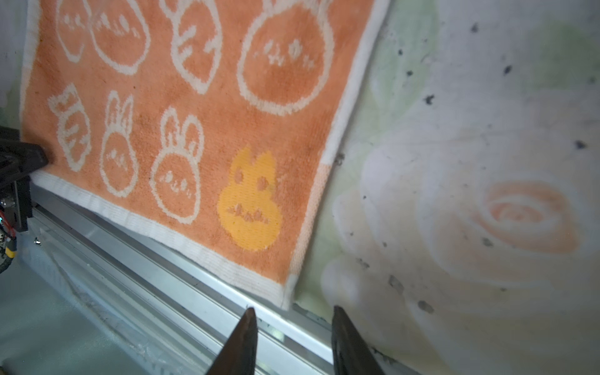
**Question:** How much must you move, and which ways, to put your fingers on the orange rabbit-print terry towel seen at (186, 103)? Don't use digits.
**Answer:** Left: sixty-four millimetres, up: seventy-eight millimetres and forward: seventy-eight millimetres.

